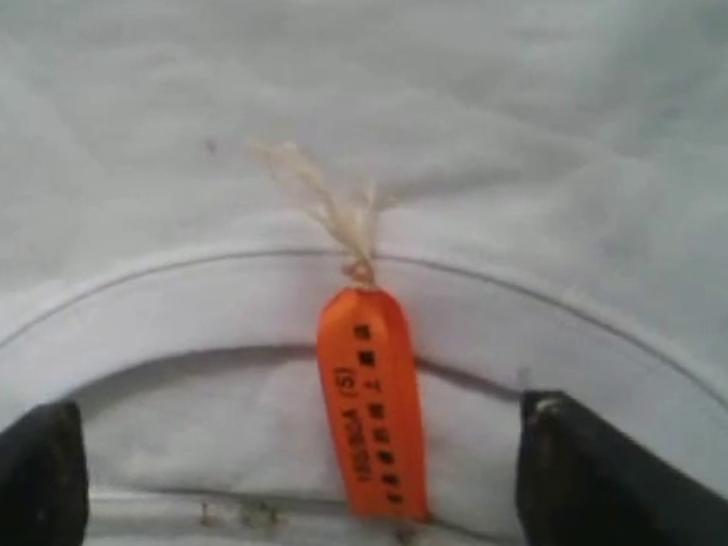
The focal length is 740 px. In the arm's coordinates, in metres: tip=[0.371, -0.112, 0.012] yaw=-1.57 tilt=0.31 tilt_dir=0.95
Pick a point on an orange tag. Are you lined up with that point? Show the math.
Orange tag: at (369, 373)
Going straight down, the gripper lands at: (323, 411)
Offset right in the image ≈ 0.008 m
Offset up in the image ≈ 0.008 m
Image right, in the arm's axes = (cos(yaw), sin(yaw)) = (cos(-1.57), sin(-1.57)) = (0.001, -1.000)
Image up, in the arm's axes = (-sin(yaw), cos(yaw)) = (1.000, 0.001)
Move = offset right × image right + offset up × image up = 0.008 × (0.001, -1.000) + 0.008 × (1.000, 0.001) = (0.008, -0.008) m
Goal = tip + move = (0.371, -0.112) + (0.008, -0.008) = (0.379, -0.120) m
Distance to move = √(0.008² + (-0.008)²) = 0.011 m
Lined up (within 0.02 m)? 0.011 < 0.02, so yes
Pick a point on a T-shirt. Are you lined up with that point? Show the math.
T-shirt: at (47, 222)
Going straight down, the gripper lands at: (323, 411)
Offset right in the image ≈ -0.064 m
Offset up in the image ≈ 0.030 m
Image right, in the arm's axes = (cos(yaw), sin(yaw)) = (cos(-1.57), sin(-1.57)) = (0.001, -1.000)
Image up, in the arm's axes = (-sin(yaw), cos(yaw)) = (1.000, 0.001)
Move = offset right × image right + offset up × image up = -0.064 × (0.001, -1.000) + 0.030 × (1.000, 0.001) = (0.030, 0.064) m
Goal = tip + move = (0.371, -0.112) + (0.030, 0.064) = (0.401, -0.048) m
Distance to move = √(0.030² + 0.064²) = 0.071 m
Lined up (within 0.02 m)? 0.071 ≥ 0.02, so no
